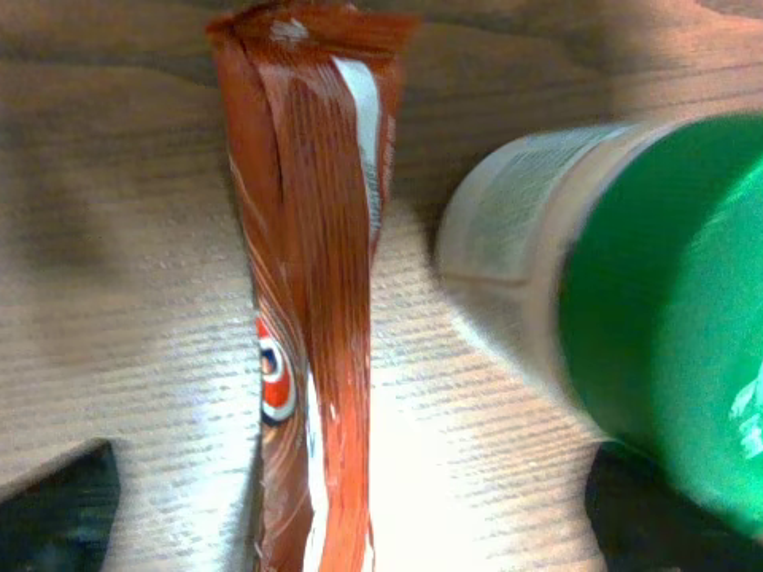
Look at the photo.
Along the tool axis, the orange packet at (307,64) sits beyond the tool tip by 3.9 centimeters.
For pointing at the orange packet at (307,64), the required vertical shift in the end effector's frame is up.
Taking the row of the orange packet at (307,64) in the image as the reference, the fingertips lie below it.
